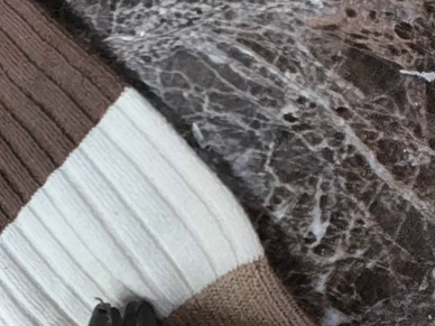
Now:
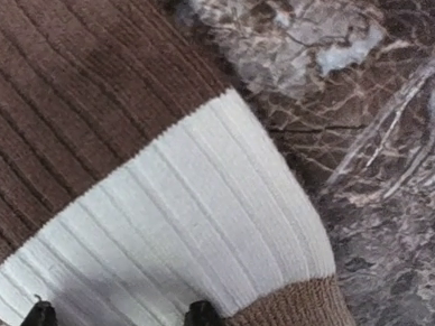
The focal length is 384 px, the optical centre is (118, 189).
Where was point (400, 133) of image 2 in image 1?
out of view
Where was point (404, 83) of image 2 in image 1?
out of view
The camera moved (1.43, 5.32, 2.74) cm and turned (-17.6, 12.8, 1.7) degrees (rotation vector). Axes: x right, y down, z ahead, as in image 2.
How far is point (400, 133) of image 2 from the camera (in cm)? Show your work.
Match in image 1: out of view, so can't triangulate
Depth ~ 6.4 cm
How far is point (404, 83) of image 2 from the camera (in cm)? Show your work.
Match in image 1: out of view, so can't triangulate
Depth ~ 6.0 cm
